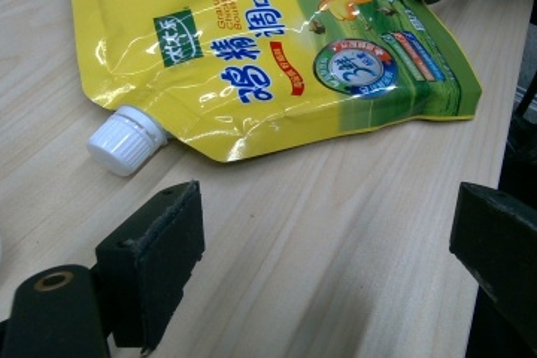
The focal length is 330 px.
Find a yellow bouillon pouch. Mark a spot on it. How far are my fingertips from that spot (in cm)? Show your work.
Where the fingertips would meet: pixel (327, 200), depth ≈ 11.4 cm
Yellow bouillon pouch: pixel (249, 78), depth ≈ 15.0 cm
Forward = object depth - fingertip depth = 15.0 - 11.4 = 3.6 cm
Right of the fingertips ≈ -3.3 cm
Down from the fingertips ≈ -5.4 cm
Straight-line distance = √(forward² + right² + down²) = √(3.6² + (-3.3)² + (-5.4)²) = 7.3 cm
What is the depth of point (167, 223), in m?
0.073
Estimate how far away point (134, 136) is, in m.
0.131
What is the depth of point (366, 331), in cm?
12.3
